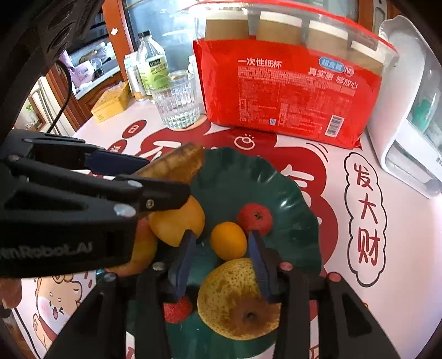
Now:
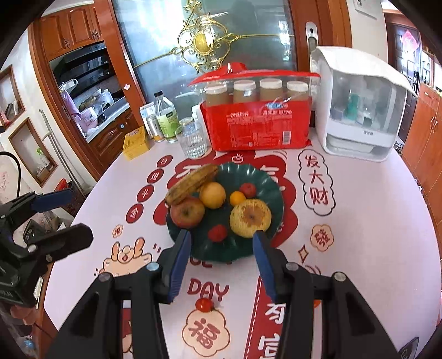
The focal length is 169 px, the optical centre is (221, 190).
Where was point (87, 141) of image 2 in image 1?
[77, 97]
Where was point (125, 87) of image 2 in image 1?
[112, 32]
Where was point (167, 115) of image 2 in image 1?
[151, 63]
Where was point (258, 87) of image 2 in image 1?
[306, 28]
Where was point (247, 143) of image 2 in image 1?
[266, 119]
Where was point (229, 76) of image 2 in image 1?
[256, 2]
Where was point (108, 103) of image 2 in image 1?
[109, 58]
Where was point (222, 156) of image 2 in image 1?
[219, 132]
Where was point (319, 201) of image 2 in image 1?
[367, 257]
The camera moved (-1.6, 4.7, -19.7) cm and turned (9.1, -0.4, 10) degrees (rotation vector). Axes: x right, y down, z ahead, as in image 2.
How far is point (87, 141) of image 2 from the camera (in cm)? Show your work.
Same point in image 1: (77, 97)
Lens distortion: too large to triangulate
Estimated depth ≈ 100.4 cm
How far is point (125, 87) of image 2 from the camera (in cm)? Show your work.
Same point in image 1: (112, 32)
Lens distortion: too large to triangulate
Estimated depth ≈ 53.6 cm
